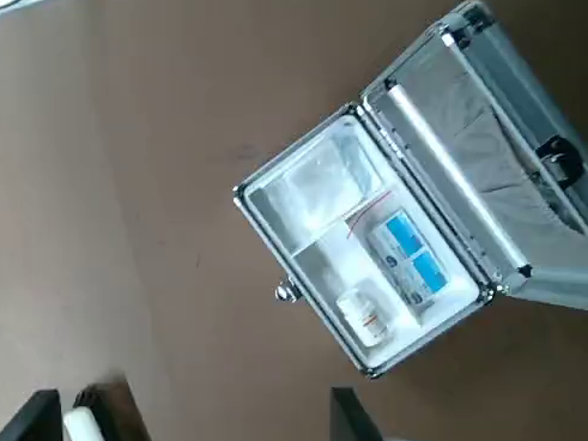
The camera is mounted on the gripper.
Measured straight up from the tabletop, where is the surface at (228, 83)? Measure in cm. 0.0
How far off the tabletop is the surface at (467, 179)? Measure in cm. 13.6
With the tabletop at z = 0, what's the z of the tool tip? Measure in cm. 44.9
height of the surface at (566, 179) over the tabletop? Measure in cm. 28.0
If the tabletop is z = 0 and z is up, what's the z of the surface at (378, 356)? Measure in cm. 10.7
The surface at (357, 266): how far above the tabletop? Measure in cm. 8.6
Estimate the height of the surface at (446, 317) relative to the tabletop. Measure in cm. 10.7
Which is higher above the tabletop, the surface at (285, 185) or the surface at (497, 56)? surface at (497, 56)
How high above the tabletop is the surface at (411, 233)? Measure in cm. 8.7
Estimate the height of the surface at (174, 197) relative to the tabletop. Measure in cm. 0.0
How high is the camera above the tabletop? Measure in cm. 59.9
